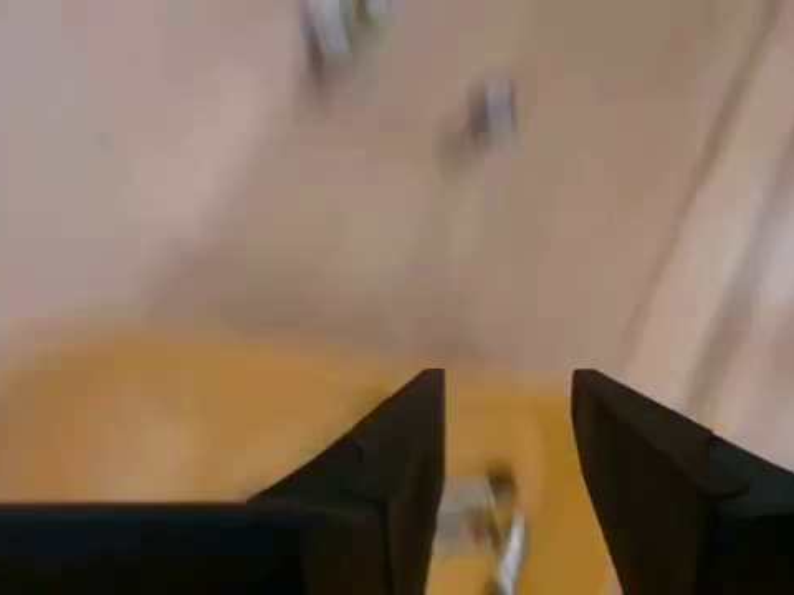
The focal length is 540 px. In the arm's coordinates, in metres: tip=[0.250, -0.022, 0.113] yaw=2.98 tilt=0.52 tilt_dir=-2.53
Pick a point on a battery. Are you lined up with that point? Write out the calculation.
Battery: at (483, 506)
Spot straight below the gripper: (378, 353)
Error right in the image ~ 0.047 m
Error up in the image ~ -0.069 m
Image right, in the arm's axes = (cos(yaw), sin(yaw)) = (cos(2.98), sin(2.98)) = (-0.987, 0.161)
Image up, in the arm's axes = (-sin(yaw), cos(yaw)) = (-0.161, -0.987)
Move = error right * image right + error up * image up = 0.047 * (-0.987, 0.161) + (-0.069) * (-0.161, -0.987) = (-0.035, 0.076) m
Goal = tip + move = (0.250, -0.022) + (-0.035, 0.076) = (0.215, 0.054) m
Distance to move = sqrt((-0.035)**2 + 0.076**2) = 0.084 m
Lined up (within 0.02 m)? 0.084 >= 0.02, so no
